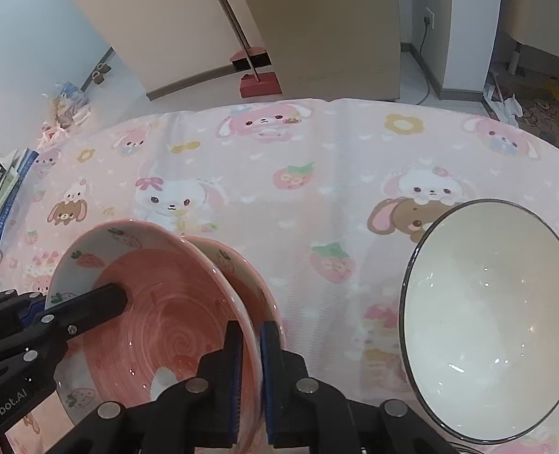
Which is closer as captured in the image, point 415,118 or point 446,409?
point 446,409

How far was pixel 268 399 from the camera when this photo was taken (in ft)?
0.233

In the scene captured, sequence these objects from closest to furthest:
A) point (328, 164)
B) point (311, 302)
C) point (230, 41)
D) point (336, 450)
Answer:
point (336, 450)
point (311, 302)
point (328, 164)
point (230, 41)

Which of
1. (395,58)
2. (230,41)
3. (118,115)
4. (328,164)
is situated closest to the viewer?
(328,164)

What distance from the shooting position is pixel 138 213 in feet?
0.726

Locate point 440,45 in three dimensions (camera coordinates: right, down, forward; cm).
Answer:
(69.1, -77.3, 88.2)

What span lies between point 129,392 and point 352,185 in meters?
0.196

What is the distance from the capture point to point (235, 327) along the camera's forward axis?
0.102 metres

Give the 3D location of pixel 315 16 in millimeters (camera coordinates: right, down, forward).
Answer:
(137, -695, 747)

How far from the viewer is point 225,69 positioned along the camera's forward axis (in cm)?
135.6

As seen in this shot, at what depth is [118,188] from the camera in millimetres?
258

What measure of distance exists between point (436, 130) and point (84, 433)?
10.69 inches

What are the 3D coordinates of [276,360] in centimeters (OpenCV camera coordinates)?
(0.0, 4.3, 8.6)

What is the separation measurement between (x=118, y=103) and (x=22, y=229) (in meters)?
1.872

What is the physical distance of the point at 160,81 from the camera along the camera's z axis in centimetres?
142.8

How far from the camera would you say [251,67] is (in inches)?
45.39

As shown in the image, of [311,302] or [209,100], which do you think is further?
[209,100]

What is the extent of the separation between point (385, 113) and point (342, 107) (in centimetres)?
3.8

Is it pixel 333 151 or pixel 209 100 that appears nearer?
pixel 333 151

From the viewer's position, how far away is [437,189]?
181 mm

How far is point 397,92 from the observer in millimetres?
1018

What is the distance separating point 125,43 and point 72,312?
162.5 cm

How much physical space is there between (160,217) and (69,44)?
2963 millimetres
